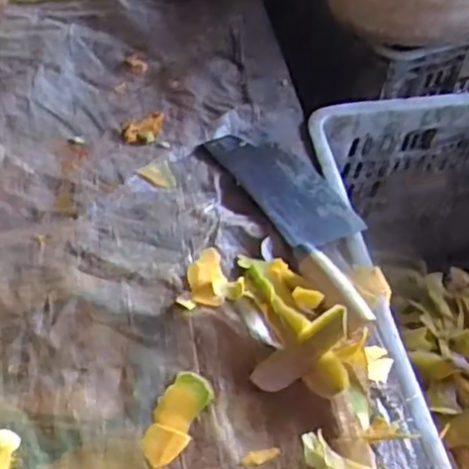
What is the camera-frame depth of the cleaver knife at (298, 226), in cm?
65.9
